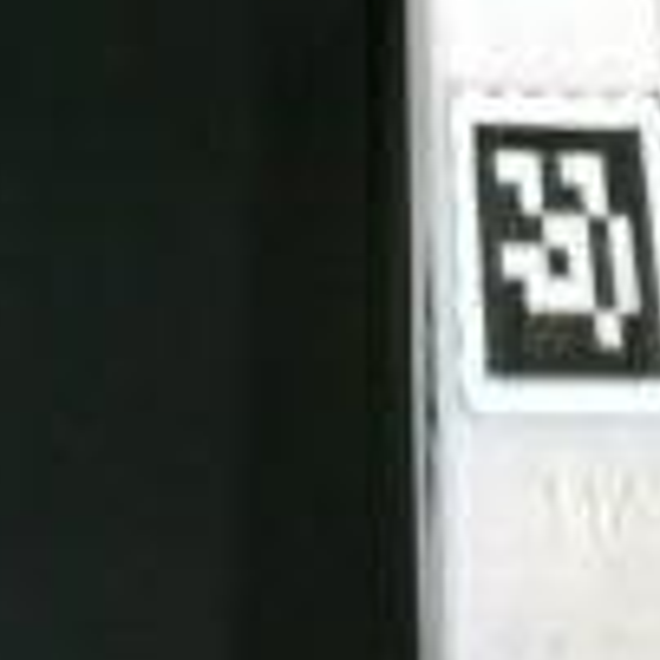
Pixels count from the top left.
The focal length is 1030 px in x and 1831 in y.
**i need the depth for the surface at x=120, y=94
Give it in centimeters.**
15.9cm

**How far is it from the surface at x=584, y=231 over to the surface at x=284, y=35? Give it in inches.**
2.6in

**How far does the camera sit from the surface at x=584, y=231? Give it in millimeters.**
111mm

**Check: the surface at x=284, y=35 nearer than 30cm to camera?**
Yes

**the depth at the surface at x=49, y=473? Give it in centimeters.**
13.8cm

